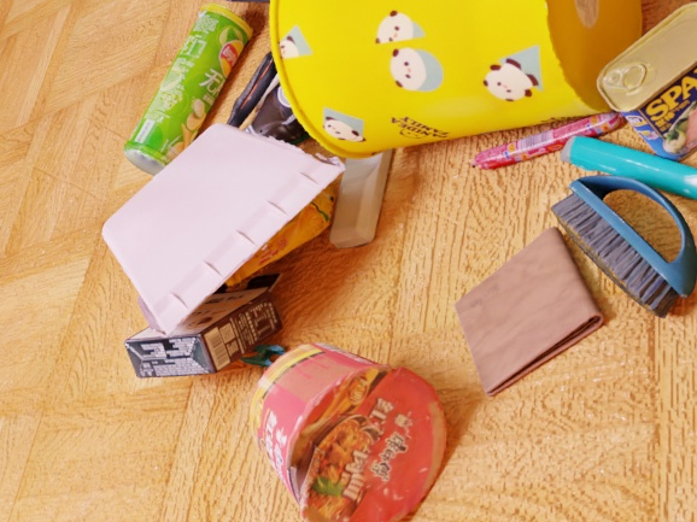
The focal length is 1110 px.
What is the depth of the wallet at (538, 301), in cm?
88.5
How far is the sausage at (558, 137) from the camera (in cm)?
96.3
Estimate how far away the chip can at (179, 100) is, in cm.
135.4
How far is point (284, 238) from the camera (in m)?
1.076
